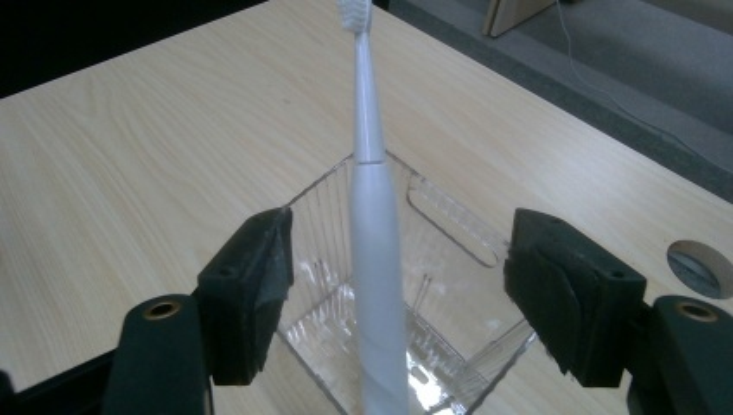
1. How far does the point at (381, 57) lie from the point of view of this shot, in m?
0.420 metres
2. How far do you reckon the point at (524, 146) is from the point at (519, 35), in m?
1.346 metres
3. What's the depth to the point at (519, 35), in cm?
145.8 centimetres
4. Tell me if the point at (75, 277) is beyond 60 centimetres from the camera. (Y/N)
N
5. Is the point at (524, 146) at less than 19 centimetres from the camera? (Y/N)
N
